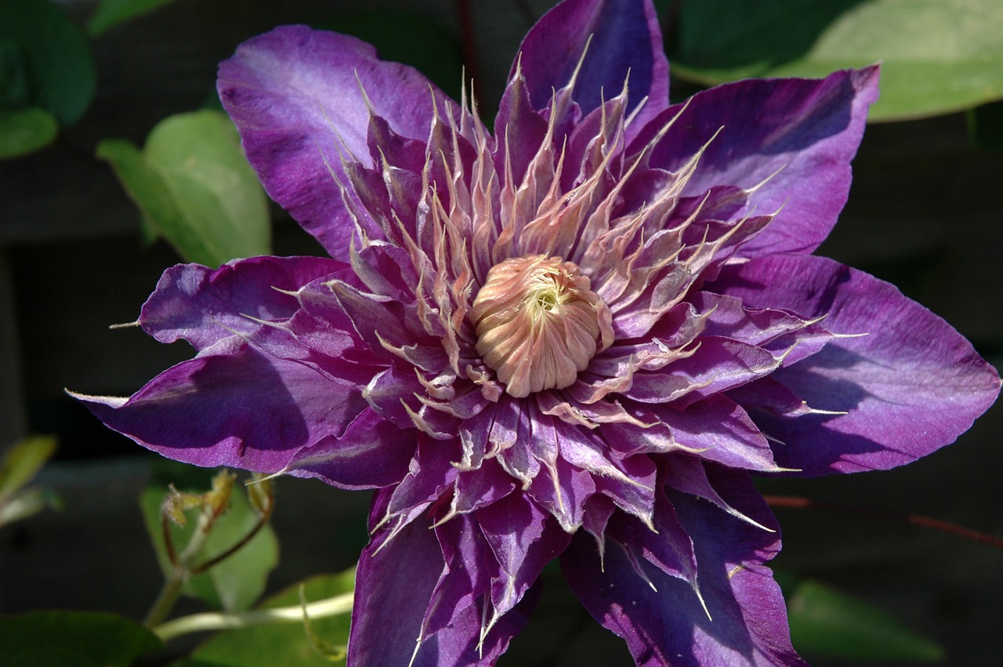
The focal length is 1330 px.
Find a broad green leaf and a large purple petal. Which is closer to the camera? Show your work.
Broad green leaf: at (196, 186), depth ≈ 19.1 cm
Large purple petal: at (233, 411), depth ≈ 15.0 cm
Compare the depths: 15.0 < 19.1
Closer: large purple petal
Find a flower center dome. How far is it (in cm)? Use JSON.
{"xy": [539, 323], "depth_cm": 15.6}
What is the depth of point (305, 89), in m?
0.17
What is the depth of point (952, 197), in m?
0.25
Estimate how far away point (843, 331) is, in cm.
16.1
